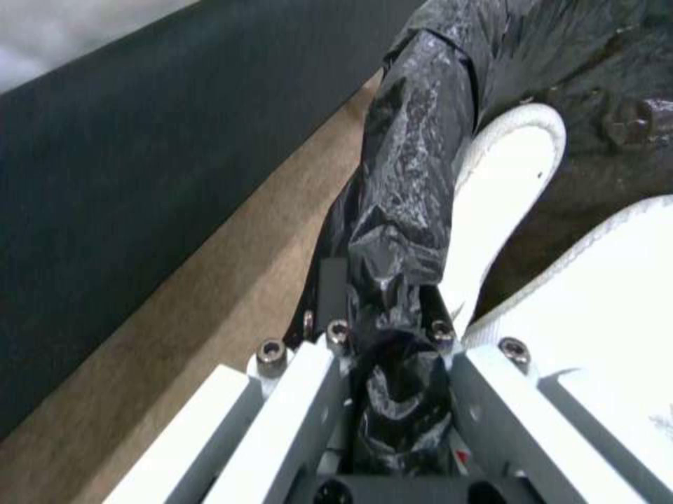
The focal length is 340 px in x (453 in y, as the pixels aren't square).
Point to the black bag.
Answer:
(413, 161)

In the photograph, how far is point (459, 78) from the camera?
13.4 cm

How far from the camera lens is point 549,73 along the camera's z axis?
16.1 centimetres

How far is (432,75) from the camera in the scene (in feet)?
0.42

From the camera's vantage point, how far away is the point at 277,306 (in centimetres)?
49.0

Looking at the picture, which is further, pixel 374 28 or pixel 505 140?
pixel 374 28

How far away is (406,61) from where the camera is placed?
129mm

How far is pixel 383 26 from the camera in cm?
41.4

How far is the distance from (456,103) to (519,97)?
0.06m

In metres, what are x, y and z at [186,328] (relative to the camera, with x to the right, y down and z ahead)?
(-0.195, 0.078, 0.449)

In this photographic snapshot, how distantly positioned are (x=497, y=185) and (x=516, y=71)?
1.65 inches

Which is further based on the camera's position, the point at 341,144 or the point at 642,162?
the point at 341,144

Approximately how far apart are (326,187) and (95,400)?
40.1 cm

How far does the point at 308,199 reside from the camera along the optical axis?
0.59 m

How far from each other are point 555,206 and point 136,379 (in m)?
0.45

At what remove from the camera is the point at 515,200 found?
0.595 ft

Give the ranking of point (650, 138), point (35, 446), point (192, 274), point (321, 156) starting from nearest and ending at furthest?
point (650, 138) → point (35, 446) → point (192, 274) → point (321, 156)

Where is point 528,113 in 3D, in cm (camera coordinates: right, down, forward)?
(9.6, -5.1, 16.9)
